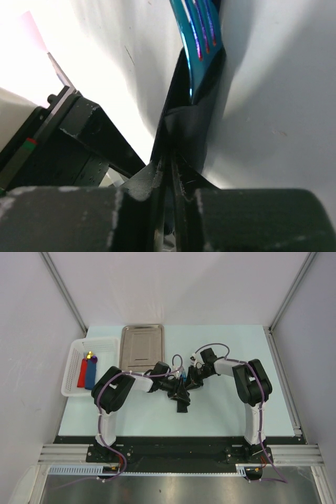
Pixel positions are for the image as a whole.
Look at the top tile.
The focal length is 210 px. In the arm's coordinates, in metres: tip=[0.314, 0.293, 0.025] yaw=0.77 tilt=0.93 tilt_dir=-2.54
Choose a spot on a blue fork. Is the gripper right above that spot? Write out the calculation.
Blue fork: pixel (199, 36)
Spot straight below the gripper: (183, 141)
Error right in the image ~ 0.022 m
Error up in the image ~ 0.087 m
Image right, in the arm's axes = (cos(yaw), sin(yaw)) = (cos(0.77), sin(0.77)) = (0.718, 0.696)
Image up, in the arm's axes = (-sin(yaw), cos(yaw)) = (-0.696, 0.718)
Move = error right * image right + error up * image up = 0.022 * (0.718, 0.696) + 0.087 * (-0.696, 0.718) = (-0.045, 0.078) m
Target = tip + move = (0.314, 0.293) + (-0.045, 0.078) = (0.269, 0.371) m
Distance to move = sqrt((-0.045)**2 + 0.078**2) = 0.090 m
Lined up (within 0.02 m)? 0.090 >= 0.02, so no
